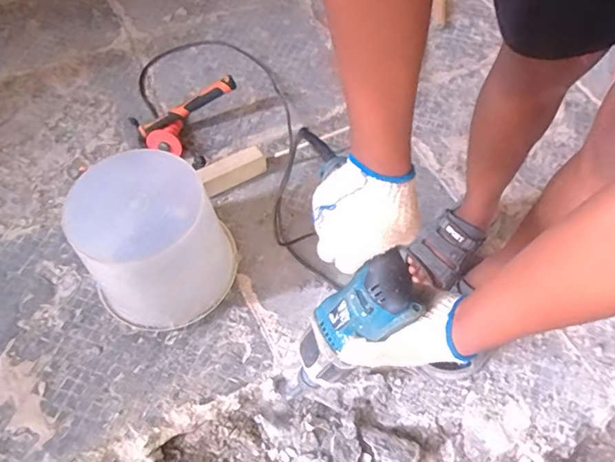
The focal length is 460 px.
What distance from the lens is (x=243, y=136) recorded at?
111.9cm

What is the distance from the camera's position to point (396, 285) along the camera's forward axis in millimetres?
485

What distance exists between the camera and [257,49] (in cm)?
127.3

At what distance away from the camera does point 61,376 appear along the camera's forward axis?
0.828m

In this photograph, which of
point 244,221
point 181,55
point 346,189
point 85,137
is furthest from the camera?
point 181,55

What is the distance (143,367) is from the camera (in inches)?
32.90

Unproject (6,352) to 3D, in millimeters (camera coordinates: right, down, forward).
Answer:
(-550, 221, 849)

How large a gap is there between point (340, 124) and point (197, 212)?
0.530 m

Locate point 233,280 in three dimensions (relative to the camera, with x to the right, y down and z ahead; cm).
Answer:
(-14.3, 9.6, 90.1)

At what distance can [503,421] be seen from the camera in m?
0.791

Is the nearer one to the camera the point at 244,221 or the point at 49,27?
the point at 244,221

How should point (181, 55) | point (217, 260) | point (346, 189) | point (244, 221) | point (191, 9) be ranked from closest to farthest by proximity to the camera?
point (346, 189)
point (217, 260)
point (244, 221)
point (181, 55)
point (191, 9)

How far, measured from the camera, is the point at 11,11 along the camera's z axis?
1345mm

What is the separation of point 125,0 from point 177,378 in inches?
43.99

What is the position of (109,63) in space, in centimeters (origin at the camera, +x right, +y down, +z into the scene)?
(-52.9, -44.5, 123.7)

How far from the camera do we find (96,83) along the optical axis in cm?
120.2

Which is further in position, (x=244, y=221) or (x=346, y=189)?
(x=244, y=221)

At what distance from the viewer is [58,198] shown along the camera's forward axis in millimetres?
1019

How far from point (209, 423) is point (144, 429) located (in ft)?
0.369

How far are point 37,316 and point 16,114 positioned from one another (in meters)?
0.557

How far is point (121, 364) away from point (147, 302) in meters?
0.153

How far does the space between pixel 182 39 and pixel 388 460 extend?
1.155m

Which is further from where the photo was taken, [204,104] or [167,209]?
[204,104]
